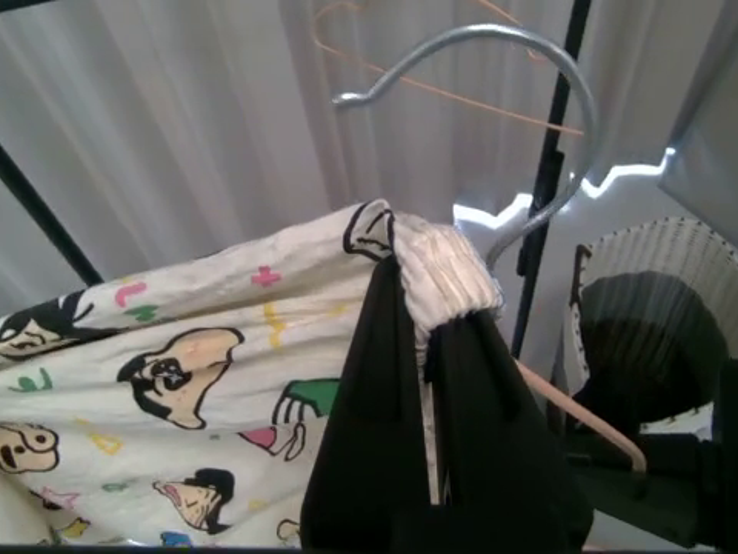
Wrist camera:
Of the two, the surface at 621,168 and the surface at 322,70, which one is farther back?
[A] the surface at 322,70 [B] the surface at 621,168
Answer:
[B] the surface at 621,168
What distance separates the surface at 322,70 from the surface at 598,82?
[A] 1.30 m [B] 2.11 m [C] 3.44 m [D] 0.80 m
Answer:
[D] 0.80 m
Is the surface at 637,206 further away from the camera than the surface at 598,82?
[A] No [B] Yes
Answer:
[B] Yes
